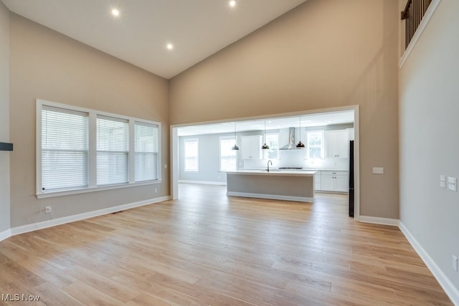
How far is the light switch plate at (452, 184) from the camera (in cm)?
205.3
